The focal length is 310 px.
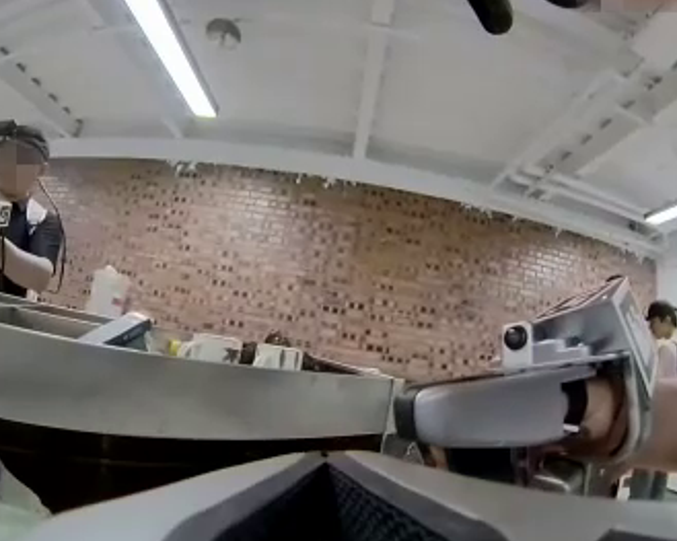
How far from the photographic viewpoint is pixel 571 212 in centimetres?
268.3

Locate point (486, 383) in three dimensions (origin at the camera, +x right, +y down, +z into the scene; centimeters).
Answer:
(6.5, 4.8, 12.3)

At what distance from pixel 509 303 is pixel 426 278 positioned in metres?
0.782

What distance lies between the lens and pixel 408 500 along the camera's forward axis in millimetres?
69

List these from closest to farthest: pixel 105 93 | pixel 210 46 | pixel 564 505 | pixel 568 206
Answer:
pixel 564 505
pixel 210 46
pixel 105 93
pixel 568 206

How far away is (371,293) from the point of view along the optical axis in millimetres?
2442

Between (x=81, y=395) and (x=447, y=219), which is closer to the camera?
(x=81, y=395)

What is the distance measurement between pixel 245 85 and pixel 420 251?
1.911 meters

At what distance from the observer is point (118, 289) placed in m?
1.923

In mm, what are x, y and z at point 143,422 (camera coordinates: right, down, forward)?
(-172, 133, 224)

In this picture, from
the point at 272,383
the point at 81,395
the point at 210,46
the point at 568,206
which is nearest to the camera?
the point at 81,395

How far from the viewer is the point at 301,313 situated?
235.6 cm

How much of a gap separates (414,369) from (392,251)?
956mm

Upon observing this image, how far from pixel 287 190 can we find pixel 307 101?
0.726 m

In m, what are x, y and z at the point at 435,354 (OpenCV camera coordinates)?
(0.778, 0.663, 2.382)

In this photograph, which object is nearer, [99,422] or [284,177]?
[99,422]

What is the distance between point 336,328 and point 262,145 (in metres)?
1.707

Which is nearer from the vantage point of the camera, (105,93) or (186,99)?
(186,99)

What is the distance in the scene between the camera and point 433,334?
2.415 m

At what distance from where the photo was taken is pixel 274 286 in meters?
2.378

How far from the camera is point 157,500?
2.45 inches

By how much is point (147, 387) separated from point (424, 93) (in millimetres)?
2367

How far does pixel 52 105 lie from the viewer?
86.47 inches
